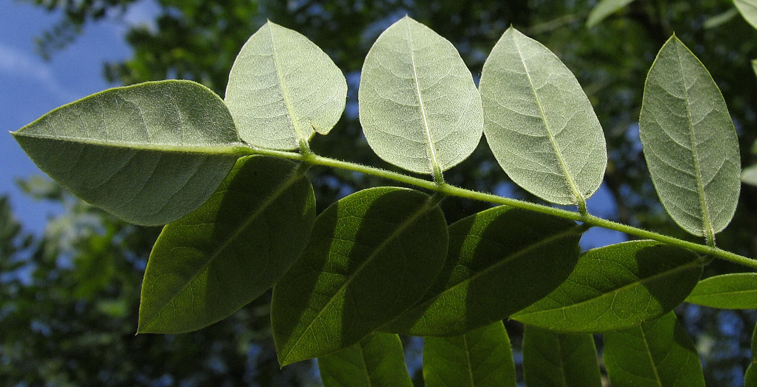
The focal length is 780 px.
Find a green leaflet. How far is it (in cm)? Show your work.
Pixel: (137, 148)
Opposite edges: (23, 148), (237, 141)
Apparent span = √((237 - 23)² + (148 - 141)²) = 214 px
True span ≈ 5.0 cm
Distance from the camera = focal length × true span / apparent span = 780 × 5.0 / 214 = 18.2 cm
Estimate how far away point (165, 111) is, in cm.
18.8
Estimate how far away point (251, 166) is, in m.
0.20
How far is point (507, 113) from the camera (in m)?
0.21
